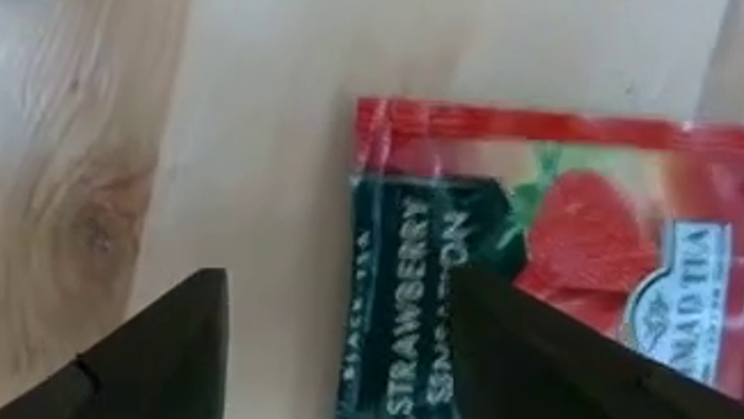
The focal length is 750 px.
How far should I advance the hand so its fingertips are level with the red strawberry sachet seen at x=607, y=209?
19mm.

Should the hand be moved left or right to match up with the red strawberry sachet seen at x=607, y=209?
Right.

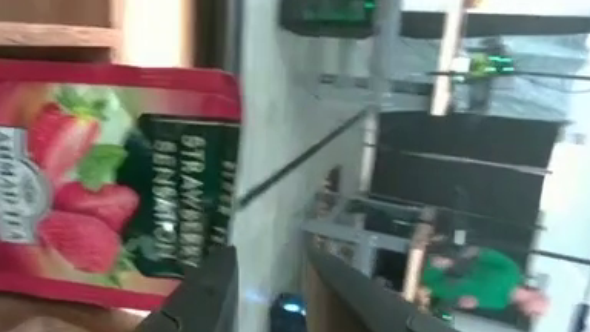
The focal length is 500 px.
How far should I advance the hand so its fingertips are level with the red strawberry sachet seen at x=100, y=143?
21mm.

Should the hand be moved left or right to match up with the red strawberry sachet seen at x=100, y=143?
Left.

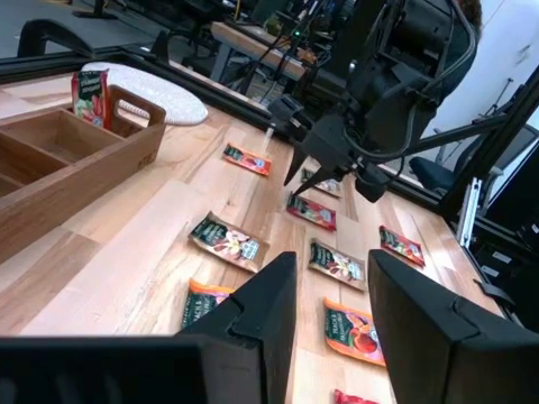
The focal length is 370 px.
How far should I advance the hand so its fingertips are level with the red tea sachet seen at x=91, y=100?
299mm.

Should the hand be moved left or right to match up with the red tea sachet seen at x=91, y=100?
Left.

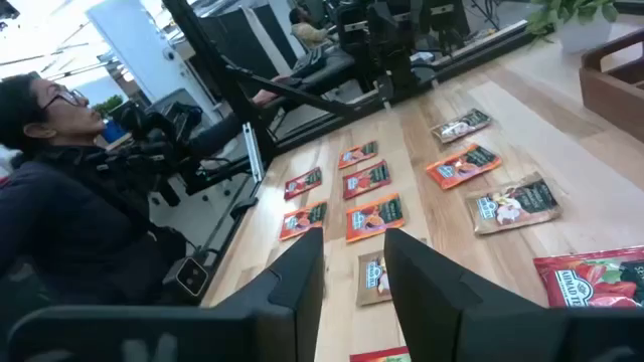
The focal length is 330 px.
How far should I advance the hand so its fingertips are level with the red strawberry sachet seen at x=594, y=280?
95mm.

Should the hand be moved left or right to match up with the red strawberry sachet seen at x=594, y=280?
Right.

